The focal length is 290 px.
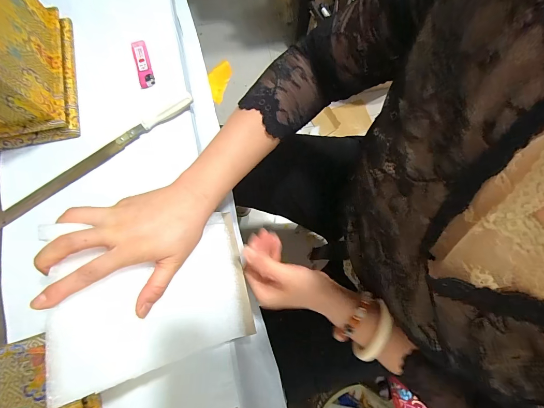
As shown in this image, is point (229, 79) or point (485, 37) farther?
point (229, 79)

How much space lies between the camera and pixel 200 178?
31.6 cm

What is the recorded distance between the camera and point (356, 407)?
0.87 m

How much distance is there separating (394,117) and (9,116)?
449mm

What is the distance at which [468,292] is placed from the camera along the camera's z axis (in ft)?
0.65

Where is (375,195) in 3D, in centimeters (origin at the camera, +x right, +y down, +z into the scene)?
(10.4, -0.9, 29.0)

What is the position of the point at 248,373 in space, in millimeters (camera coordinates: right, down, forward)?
(-32, 228, 388)

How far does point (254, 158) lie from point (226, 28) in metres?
1.24

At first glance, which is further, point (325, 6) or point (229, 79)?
point (229, 79)

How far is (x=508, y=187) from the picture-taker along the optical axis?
0.18 meters

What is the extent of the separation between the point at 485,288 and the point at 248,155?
0.805 ft

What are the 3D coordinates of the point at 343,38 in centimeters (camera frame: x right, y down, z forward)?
(7.5, -17.2, 30.0)

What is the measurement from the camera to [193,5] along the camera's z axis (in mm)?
1471

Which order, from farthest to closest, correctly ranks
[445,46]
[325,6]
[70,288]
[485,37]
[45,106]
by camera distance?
[325,6] → [45,106] → [70,288] → [445,46] → [485,37]

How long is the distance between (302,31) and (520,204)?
108.6 centimetres

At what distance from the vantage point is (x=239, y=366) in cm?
38.2

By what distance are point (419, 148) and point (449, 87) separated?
4.8cm

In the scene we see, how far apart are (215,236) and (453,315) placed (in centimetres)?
26.0

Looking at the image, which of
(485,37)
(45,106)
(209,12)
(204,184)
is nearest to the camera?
(485,37)

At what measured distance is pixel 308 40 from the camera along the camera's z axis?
33.9 cm

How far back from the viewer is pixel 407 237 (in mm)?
259

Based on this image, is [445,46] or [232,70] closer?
[445,46]

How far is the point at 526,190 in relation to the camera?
16.8 cm
